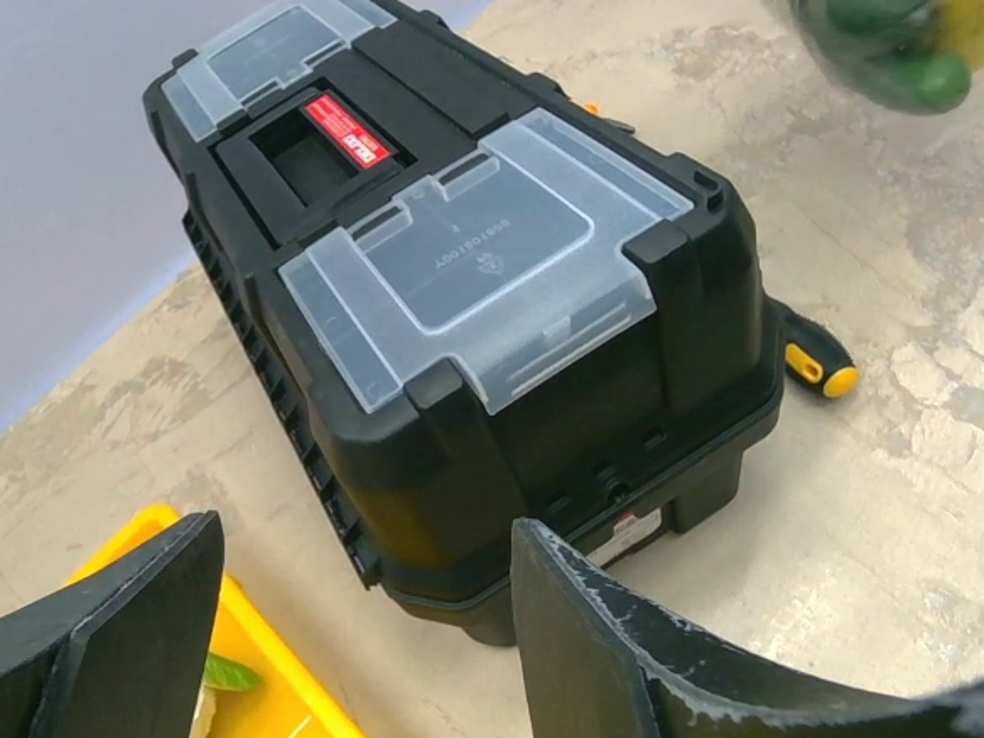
- Right or left: which way to slide the gripper toward the black toolbox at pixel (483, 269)?
= right
- how far is the screwdriver at pixel (816, 355) off the gripper centerline, left or right in millimetres? A rough figure will do. Digits only. Count left as positive.
= -242
- Can you tell how far the black toolbox is from the camera in millimetres? A rough figure will do. Digits only.
= 277
